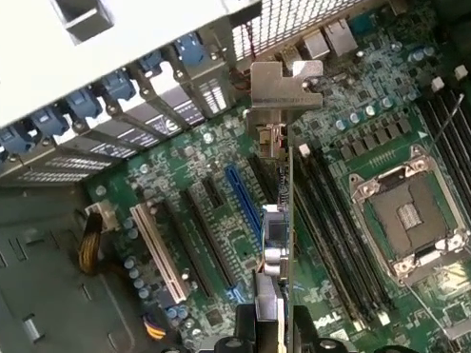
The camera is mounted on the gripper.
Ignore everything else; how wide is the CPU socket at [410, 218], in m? 0.078 m
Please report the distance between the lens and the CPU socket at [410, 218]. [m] 0.304 m
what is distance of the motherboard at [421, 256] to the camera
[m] 0.301 m
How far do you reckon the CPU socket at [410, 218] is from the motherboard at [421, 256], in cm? 3.2 cm
